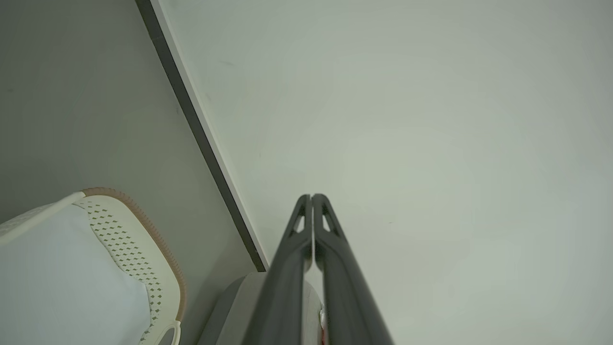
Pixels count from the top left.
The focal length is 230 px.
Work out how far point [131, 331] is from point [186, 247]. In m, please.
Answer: Approx. 0.283 m
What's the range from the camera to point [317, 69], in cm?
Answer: Approx. 62.6 cm
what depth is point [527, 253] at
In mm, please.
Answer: Approx. 849 mm
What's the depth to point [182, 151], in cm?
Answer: Approx. 70.9 cm
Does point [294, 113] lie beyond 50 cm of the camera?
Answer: Yes
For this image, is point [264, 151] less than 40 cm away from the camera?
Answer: No
